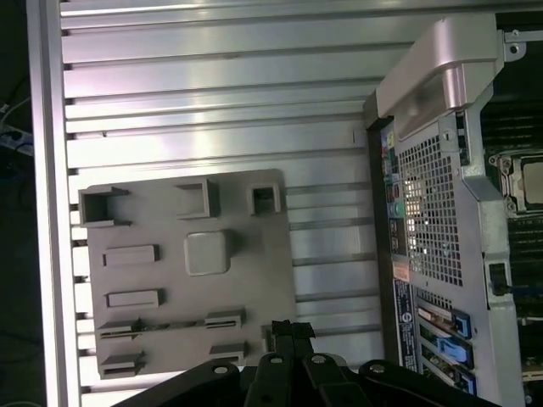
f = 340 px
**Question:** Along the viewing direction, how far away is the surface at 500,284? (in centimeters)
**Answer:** Approximately 20.5 cm.

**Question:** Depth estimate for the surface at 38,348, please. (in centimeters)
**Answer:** Approximately 115.8 cm.

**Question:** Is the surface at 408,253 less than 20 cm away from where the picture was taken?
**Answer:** Nope.

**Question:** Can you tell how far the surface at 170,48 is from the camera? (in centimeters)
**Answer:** Approximately 37.8 cm.

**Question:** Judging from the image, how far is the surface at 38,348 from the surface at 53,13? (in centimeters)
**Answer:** Approximately 119.4 cm.

